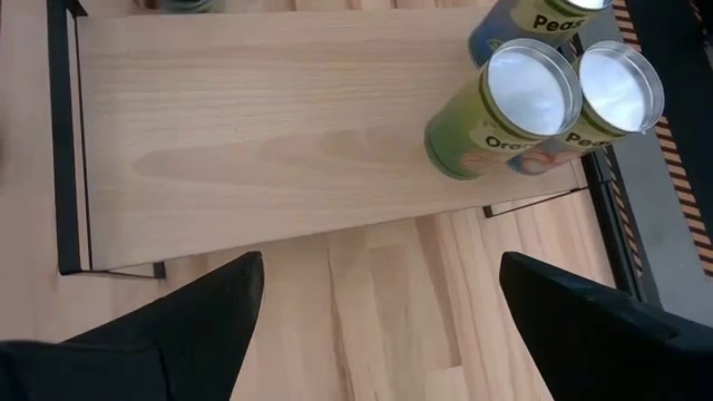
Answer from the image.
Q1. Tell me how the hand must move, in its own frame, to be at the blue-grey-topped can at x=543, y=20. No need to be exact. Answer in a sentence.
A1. Go 5 in to the right, 4 in up and 8 in forward.

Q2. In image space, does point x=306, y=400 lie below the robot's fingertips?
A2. Yes.

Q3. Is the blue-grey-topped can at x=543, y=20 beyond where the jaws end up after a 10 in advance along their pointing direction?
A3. No

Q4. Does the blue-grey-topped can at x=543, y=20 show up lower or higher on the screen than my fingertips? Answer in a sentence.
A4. In the picture, the blue-grey-topped can at x=543, y=20 appears higher than the fingertips.

